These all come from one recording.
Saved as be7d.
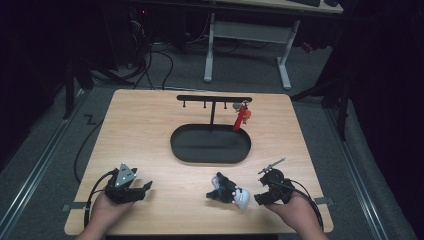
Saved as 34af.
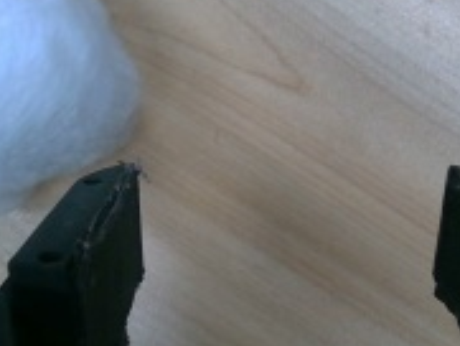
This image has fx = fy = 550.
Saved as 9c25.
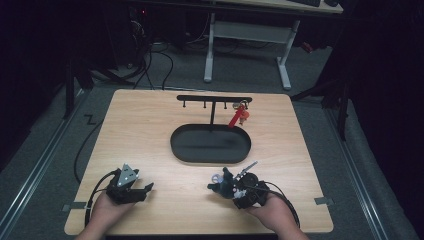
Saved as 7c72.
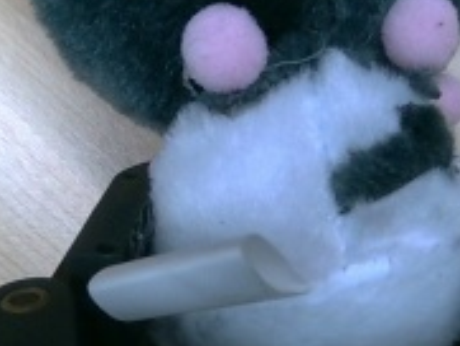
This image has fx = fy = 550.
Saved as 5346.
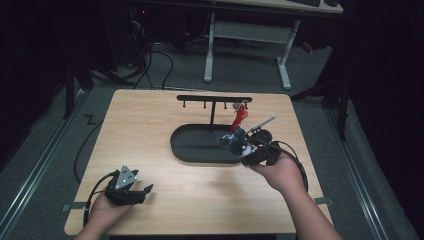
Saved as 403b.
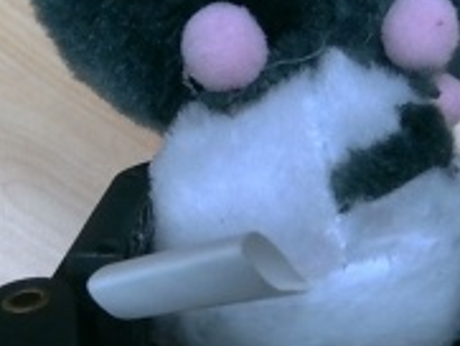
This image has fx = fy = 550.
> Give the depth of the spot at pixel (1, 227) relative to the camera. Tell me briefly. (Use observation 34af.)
Around 145 millimetres.
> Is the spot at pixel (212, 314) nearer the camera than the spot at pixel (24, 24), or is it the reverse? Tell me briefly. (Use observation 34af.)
The closer one is the spot at pixel (24, 24).
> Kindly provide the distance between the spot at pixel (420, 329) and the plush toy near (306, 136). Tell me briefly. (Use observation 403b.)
Estimated: 26 millimetres.
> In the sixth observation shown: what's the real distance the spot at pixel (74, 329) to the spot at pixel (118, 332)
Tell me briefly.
Approximately 10 millimetres.
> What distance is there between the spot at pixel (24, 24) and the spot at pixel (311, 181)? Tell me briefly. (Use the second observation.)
It's about 79 millimetres.
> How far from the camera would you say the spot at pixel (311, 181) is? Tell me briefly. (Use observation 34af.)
Looks like 144 millimetres.
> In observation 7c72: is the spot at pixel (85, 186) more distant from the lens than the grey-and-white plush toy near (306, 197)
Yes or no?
Yes.
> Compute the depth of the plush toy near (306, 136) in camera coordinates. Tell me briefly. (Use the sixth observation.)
I'd say 58 millimetres.
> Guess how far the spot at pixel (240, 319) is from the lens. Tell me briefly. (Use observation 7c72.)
Estimated at 64 millimetres.
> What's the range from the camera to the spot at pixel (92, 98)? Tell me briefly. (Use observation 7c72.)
Estimated at 127 millimetres.
